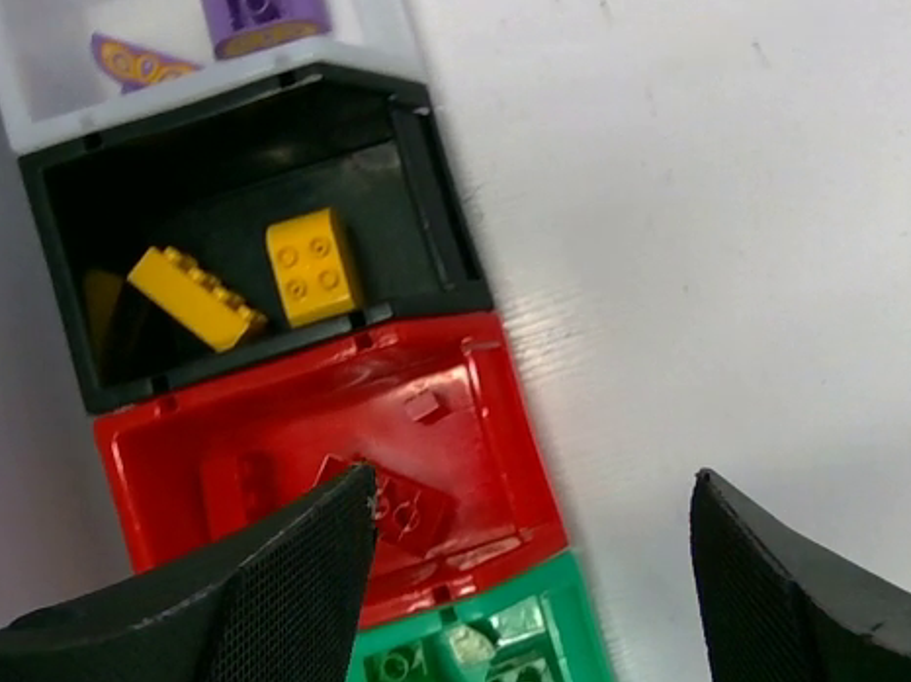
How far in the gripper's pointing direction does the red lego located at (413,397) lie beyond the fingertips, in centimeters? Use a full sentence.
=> In the gripper's forward direction, the gap from the tips to the red lego located at (413,397) measures 16.6 cm.
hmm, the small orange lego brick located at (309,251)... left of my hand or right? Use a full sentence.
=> Relative to the end effector, the small orange lego brick located at (309,251) falls on the left.
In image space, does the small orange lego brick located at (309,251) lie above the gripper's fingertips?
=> Yes.
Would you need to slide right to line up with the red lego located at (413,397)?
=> no
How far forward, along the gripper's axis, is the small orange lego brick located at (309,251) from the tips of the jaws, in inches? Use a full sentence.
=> The axial distance from the jaws to the small orange lego brick located at (309,251) is 7.9 in.
